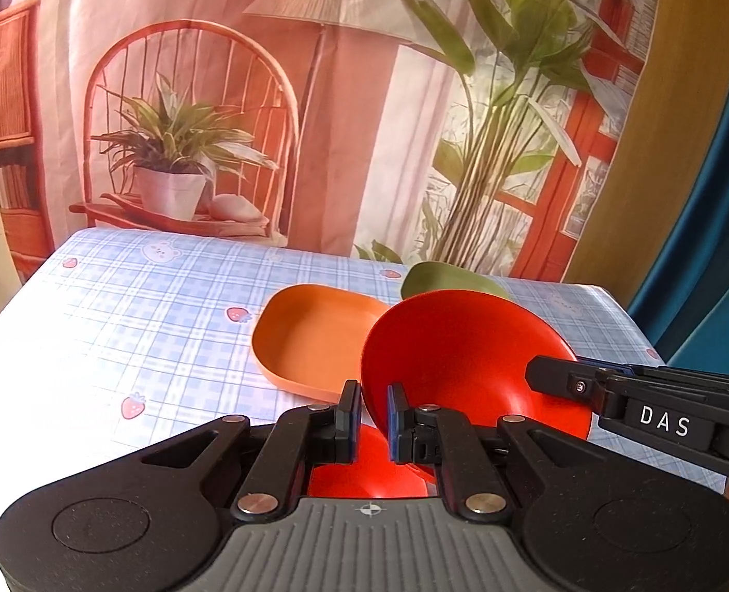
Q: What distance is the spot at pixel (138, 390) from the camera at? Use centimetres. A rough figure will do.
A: 29 cm
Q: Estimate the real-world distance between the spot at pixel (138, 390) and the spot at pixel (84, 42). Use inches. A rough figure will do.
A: 21 in
